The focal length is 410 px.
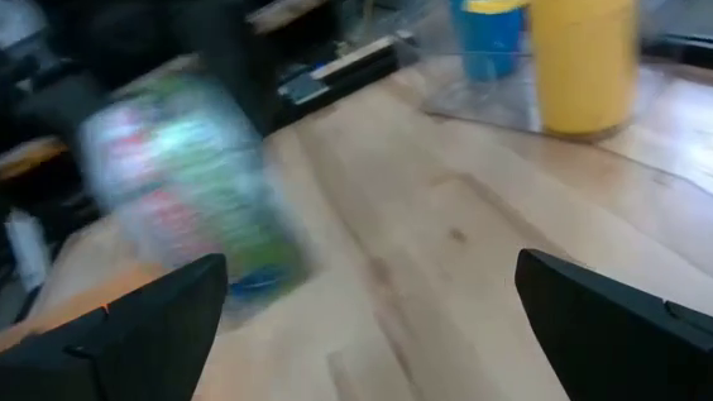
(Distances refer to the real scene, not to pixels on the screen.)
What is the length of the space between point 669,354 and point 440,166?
34.8 centimetres

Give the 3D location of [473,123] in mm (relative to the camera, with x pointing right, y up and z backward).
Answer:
(124, 82, -446)

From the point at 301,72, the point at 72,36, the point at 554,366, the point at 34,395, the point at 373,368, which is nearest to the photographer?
the point at 34,395

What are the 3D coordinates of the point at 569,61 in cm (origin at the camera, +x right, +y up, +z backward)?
(16.3, 10.7, -32.2)

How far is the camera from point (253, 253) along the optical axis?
11.3 cm

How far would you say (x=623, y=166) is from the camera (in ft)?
1.058

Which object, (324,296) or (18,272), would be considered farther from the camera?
(18,272)

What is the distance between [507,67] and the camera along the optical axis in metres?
0.472

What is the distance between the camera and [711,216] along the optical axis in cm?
26.3

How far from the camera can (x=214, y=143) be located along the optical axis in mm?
110

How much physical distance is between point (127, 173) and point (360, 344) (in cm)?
20.9

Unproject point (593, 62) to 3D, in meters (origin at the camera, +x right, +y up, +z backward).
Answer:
(0.179, 0.104, -0.318)

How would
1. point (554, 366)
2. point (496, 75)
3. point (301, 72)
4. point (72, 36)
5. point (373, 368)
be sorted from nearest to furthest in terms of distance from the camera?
1. point (554, 366)
2. point (72, 36)
3. point (373, 368)
4. point (496, 75)
5. point (301, 72)

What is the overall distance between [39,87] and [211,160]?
108mm

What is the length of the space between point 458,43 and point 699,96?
0.220m

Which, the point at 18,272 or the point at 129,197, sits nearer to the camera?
the point at 129,197

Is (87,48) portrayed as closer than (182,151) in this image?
No

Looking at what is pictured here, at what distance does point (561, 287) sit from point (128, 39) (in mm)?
179

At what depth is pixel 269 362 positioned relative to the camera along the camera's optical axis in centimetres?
29.3

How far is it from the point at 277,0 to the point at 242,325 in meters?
0.248

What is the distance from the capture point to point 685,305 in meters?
0.227

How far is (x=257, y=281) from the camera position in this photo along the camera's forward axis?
11.8 centimetres

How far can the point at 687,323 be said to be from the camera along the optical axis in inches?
2.73
